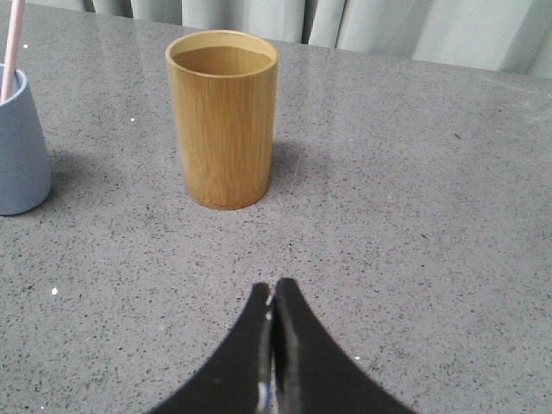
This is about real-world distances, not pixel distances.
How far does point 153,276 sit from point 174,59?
0.534 ft

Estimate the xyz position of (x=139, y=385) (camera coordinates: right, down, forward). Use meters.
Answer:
(-0.082, 0.115, 0.261)

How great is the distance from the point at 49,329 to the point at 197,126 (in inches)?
6.73

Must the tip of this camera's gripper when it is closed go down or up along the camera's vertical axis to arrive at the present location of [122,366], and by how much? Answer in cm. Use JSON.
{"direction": "down", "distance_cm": 7.5}

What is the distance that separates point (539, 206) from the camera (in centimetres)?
40.6

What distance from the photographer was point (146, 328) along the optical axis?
28.9 cm

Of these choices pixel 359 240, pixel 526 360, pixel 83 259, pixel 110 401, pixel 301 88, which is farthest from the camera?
pixel 301 88

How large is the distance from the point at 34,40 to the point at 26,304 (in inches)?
17.74

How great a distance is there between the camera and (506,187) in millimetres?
424

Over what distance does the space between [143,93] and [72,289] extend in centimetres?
28.1

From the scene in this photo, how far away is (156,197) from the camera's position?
0.382 meters

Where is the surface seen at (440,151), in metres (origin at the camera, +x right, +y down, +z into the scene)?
(0.181, -0.050, 0.464)

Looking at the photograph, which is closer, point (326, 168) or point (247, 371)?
point (247, 371)

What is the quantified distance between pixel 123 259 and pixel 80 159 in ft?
0.459

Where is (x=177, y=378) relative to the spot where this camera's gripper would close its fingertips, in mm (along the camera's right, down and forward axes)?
(-63, 81, 150)

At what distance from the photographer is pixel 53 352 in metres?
0.273

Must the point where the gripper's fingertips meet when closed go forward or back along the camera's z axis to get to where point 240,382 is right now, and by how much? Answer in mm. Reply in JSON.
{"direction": "back", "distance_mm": 48}

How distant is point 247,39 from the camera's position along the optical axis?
34.0 cm

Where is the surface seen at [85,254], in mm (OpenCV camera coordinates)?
(-145, 44, 332)

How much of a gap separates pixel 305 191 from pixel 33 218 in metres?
0.235

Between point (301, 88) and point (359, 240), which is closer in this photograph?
point (359, 240)

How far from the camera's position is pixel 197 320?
296 mm

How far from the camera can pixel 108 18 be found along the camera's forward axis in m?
0.668

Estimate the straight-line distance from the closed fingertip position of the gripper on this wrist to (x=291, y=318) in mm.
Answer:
27

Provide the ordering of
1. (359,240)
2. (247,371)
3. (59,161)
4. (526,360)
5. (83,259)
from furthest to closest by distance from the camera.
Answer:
(59,161), (359,240), (83,259), (526,360), (247,371)

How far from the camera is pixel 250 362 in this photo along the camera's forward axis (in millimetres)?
75

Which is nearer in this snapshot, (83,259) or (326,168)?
(83,259)
